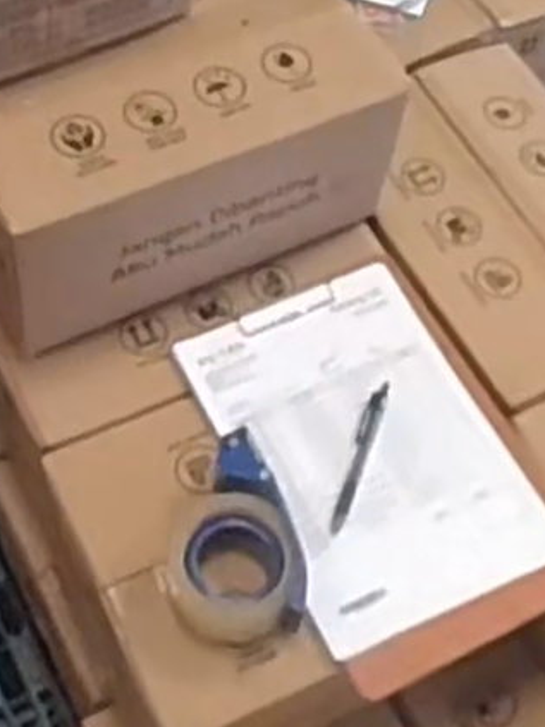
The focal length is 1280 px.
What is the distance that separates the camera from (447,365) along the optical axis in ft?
3.68

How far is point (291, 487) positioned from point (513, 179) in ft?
1.30

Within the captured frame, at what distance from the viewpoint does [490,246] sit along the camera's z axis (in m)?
1.19

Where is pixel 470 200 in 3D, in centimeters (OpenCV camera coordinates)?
(18.6, -15.4, 121.1)

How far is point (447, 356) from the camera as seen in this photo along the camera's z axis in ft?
3.70

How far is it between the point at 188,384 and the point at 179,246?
11.7 centimetres

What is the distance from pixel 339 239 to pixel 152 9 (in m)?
0.28

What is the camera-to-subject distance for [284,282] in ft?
3.78

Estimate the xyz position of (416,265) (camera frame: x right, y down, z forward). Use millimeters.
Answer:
(130, -90, 1172)

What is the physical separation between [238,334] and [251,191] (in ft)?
0.44

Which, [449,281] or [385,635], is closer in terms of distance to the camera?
[385,635]

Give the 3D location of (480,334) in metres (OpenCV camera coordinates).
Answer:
(0.181, -0.027, 1.144)

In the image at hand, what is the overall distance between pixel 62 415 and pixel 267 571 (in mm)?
221

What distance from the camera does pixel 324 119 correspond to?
40.91 inches

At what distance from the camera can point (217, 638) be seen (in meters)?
0.99

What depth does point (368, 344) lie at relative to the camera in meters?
1.12

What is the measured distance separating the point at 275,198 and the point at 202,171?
100mm

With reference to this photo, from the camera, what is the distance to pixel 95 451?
3.427ft

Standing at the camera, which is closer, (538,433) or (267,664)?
(267,664)

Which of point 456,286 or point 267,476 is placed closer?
point 267,476

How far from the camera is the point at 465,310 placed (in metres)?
1.16
